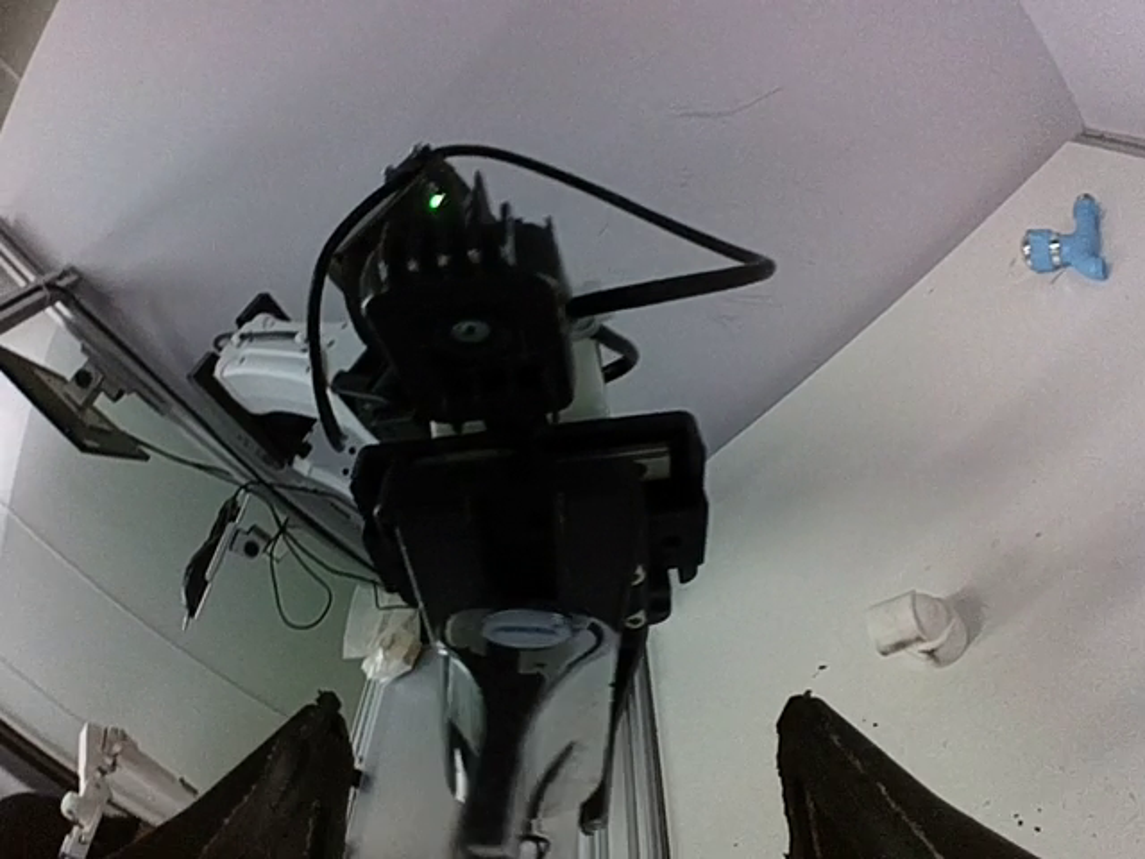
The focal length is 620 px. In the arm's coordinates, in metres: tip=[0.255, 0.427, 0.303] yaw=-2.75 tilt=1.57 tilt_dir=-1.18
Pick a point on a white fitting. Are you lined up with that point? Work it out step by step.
White fitting: pixel (920, 625)
Going straight down, the gripper lands: below the image
Gap right in the image ≈ 0.046 m
Gap up in the image ≈ 0.158 m
Image right, in the arm's axes = (cos(yaw), sin(yaw)) = (cos(-2.75), sin(-2.75)) = (-0.924, -0.382)
Image up, in the arm's axes = (-sin(yaw), cos(yaw)) = (0.382, -0.924)
Move = gap right * image right + gap up * image up = 0.046 * (-0.924, -0.382) + 0.158 * (0.382, -0.924) = (0.018, -0.164) m
Target = tip + move = (0.255, 0.427) + (0.018, -0.164) = (0.273, 0.263) m
Distance to move = sqrt(0.018^2 + (-0.164)^2) = 0.165 m
Lined up (within 0.02 m)? 0.165 >= 0.02, so no
